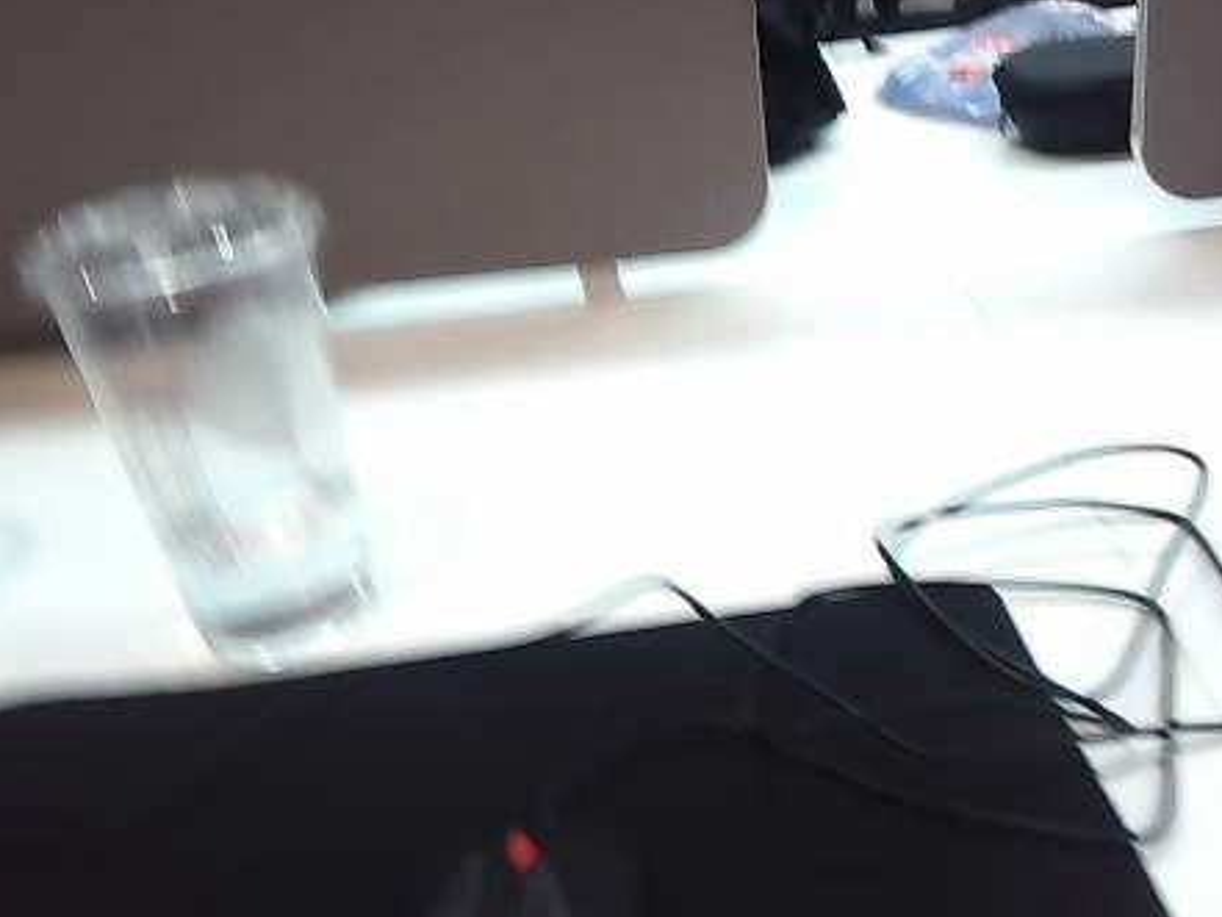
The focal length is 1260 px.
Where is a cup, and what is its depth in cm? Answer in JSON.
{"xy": [181, 289], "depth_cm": 37.3}
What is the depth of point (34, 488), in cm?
60.1
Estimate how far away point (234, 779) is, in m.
0.38
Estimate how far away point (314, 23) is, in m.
0.64
